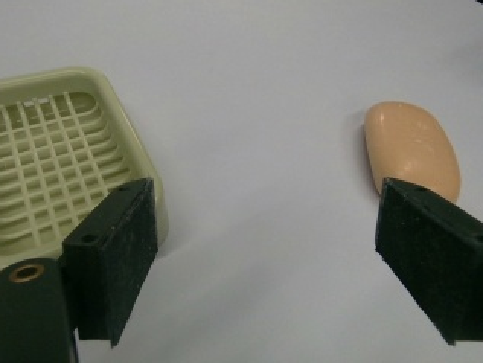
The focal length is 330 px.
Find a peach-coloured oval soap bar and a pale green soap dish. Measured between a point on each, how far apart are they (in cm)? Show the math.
Peach-coloured oval soap bar: pixel (412, 156), depth ≈ 19.9 cm
Pale green soap dish: pixel (44, 147), depth ≈ 17.9 cm
Difference across the image ≈ 21.2 cm
Depth difference = 19.9 - 17.9 = 2.0 cm
Total distance = sqrt(difference across the image^2 + depth difference^2) = sqrt(21.2^2 + 2.0^2) = 21.3 cm
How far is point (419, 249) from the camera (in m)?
0.08
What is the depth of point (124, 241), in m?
0.07
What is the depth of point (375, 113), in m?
0.23
